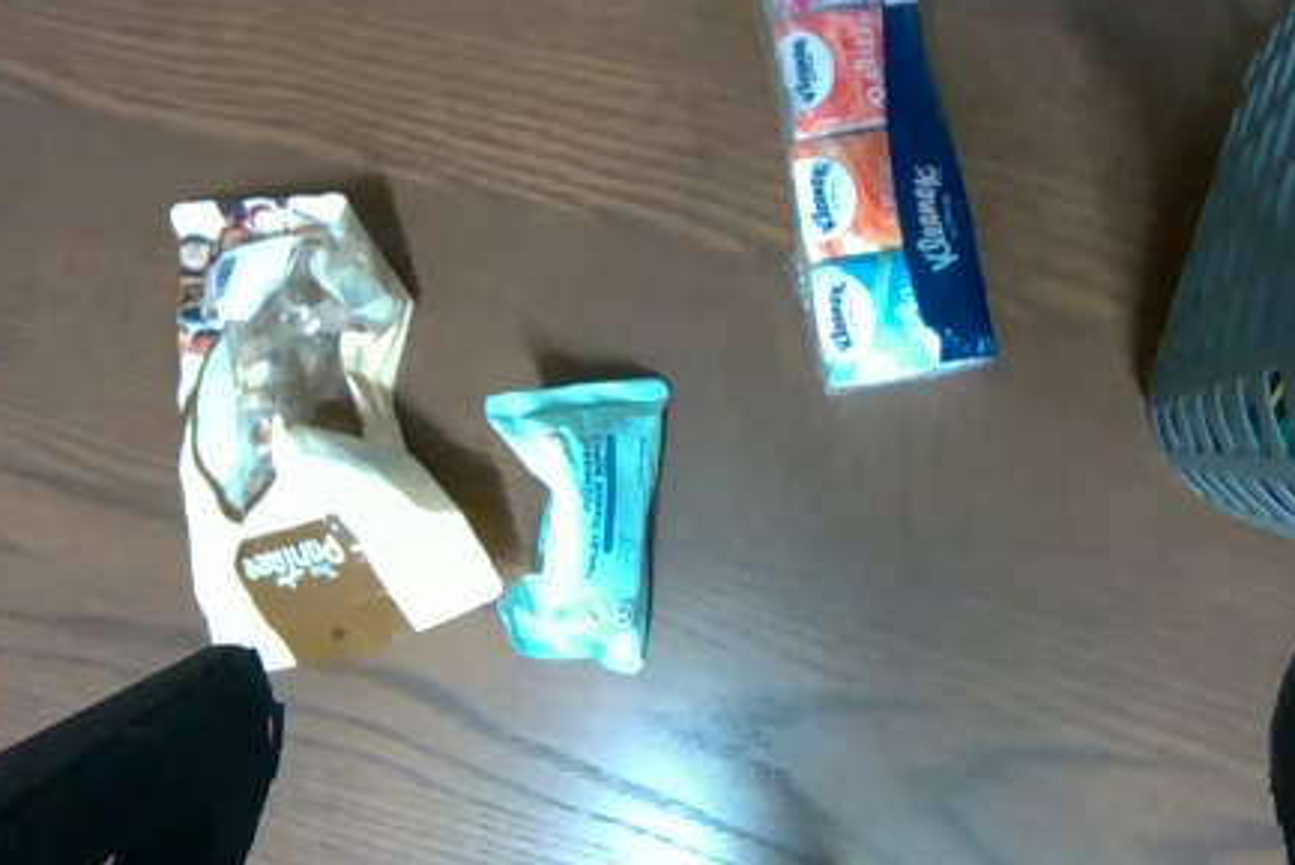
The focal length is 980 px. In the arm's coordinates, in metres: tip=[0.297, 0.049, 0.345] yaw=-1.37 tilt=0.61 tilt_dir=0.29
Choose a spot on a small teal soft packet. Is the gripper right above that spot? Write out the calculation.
Small teal soft packet: pixel (578, 432)
Spot straight below the gripper: (776, 549)
Error right in the image ≈ -0.084 m
Error up in the image ≈ 0.050 m
Image right, in the arm's axes = (cos(yaw), sin(yaw)) = (cos(-1.37), sin(-1.37)) = (0.199, -0.980)
Image up, in the arm's axes = (-sin(yaw), cos(yaw)) = (0.980, 0.199)
Move = error right × image right + error up × image up = -0.084 × (0.199, -0.980) + 0.050 × (0.980, 0.199) = (0.032, 0.092) m
Target = tip + move = (0.297, 0.049) + (0.032, 0.092) = (0.329, 0.141) m
Length of the move = √(0.032² + 0.092²) = 0.097 m
Lined up (within 0.02 m)? 0.097 ≥ 0.02, so no
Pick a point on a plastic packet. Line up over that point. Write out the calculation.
Plastic packet: pixel (339, 558)
Spot straight below the gripper: (776, 549)
Error right in the image ≈ -0.189 m
Error up in the image ≈ -0.004 m
Image right, in the arm's axes = (cos(yaw), sin(yaw)) = (cos(-1.37), sin(-1.37)) = (0.199, -0.980)
Image up, in the arm's axes = (-sin(yaw), cos(yaw)) = (0.980, 0.199)
Move = error right × image right + error up × image up = -0.189 × (0.199, -0.980) + (-0.004) × (0.980, 0.199) = (-0.042, 0.184) m
Target = tip + move = (0.297, 0.049) + (-0.042, 0.184) = (0.255, 0.233) m
Length of the move = √((-0.042)² + 0.184²) = 0.189 m
Lined up before moving (within 0.02 m)? 0.189 ≥ 0.02, so no
